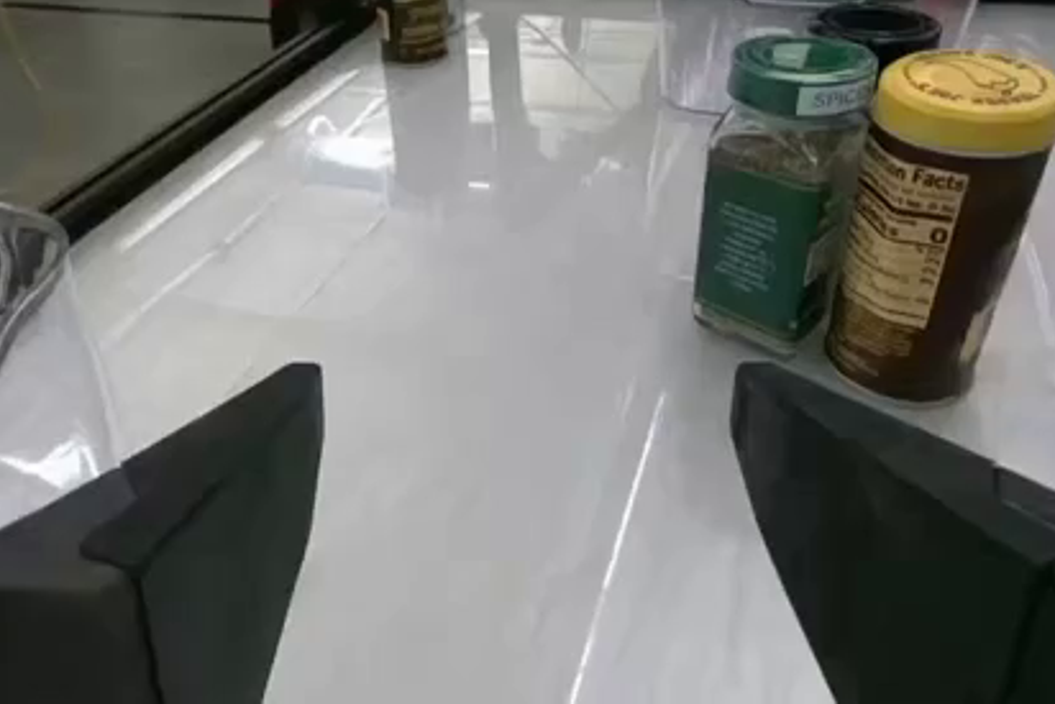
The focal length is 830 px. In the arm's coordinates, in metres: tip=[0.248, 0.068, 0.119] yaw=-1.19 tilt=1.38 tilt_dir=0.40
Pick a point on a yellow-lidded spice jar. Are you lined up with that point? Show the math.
Yellow-lidded spice jar: pixel (969, 103)
Where the gripper would land if it went straight down: below the image
Error right in the image ≈ 0.130 m
Error up in the image ≈ 0.132 m
Image right, in the arm's axes = (cos(yaw), sin(yaw)) = (cos(-1.19), sin(-1.19)) = (0.372, -0.928)
Image up, in the arm's axes = (-sin(yaw), cos(yaw)) = (0.928, 0.372)
Move = error right × image right + error up × image up = 0.130 × (0.372, -0.928) + 0.132 × (0.928, 0.372) = (0.171, -0.072) m
Goal = tip + move = (0.248, 0.068) + (0.171, -0.072) = (0.419, -0.004) m
Distance to move = √(0.171² + (-0.072)²) = 0.186 m
Lined up (within 0.02 m)? 0.186 ≥ 0.02, so no
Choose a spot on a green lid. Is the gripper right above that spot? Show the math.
Green lid: pixel (802, 78)
Where the gripper would land if it went straight down: below the image
Error right in the image ≈ 0.094 m
Error up in the image ≈ 0.159 m
Image right, in the arm's axes = (cos(yaw), sin(yaw)) = (cos(-1.19), sin(-1.19)) = (0.372, -0.928)
Image up, in the arm's axes = (-sin(yaw), cos(yaw)) = (0.928, 0.372)
Move = error right × image right + error up × image up = 0.094 × (0.372, -0.928) + 0.159 × (0.928, 0.372) = (0.183, -0.028) m
Goal = tip + move = (0.248, 0.068) + (0.183, -0.028) = (0.431, 0.040) m
Distance to move = √(0.183² + (-0.028)²) = 0.185 m
Lined up (within 0.02 m)? 0.185 ≥ 0.02, so no
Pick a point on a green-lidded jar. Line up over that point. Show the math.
Green-lidded jar: pixel (787, 142)
Where the gripper would land if it went straight down: below the image
Error right in the image ≈ 0.092 m
Error up in the image ≈ 0.159 m
Image right, in the arm's axes = (cos(yaw), sin(yaw)) = (cos(-1.19), sin(-1.19)) = (0.372, -0.928)
Image up, in the arm's axes = (-sin(yaw), cos(yaw)) = (0.928, 0.372)
Move = error right × image right + error up × image up = 0.092 × (0.372, -0.928) + 0.159 × (0.928, 0.372) = (0.182, -0.026) m
Goal = tip + move = (0.248, 0.068) + (0.182, -0.026) = (0.430, 0.042) m
Distance to move = √(0.182² + (-0.026)²) = 0.184 m
Lined up to begin with (within 0.02 m)? 0.184 ≥ 0.02, so no
